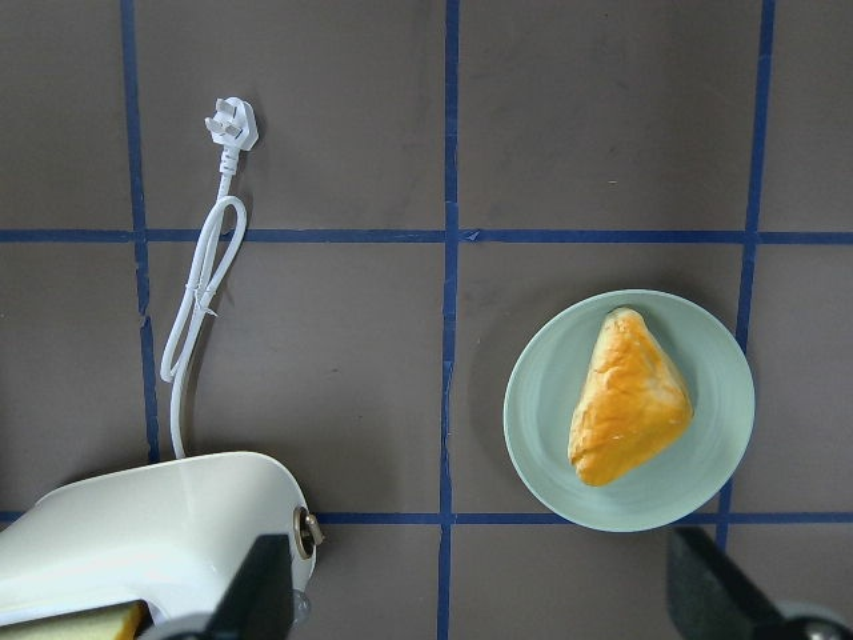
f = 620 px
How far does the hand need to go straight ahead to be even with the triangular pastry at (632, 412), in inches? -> Approx. 11.6 inches
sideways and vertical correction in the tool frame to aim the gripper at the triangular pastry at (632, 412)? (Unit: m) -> Right: 0.138 metres, down: 0.038 metres
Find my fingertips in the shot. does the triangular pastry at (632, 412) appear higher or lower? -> Higher
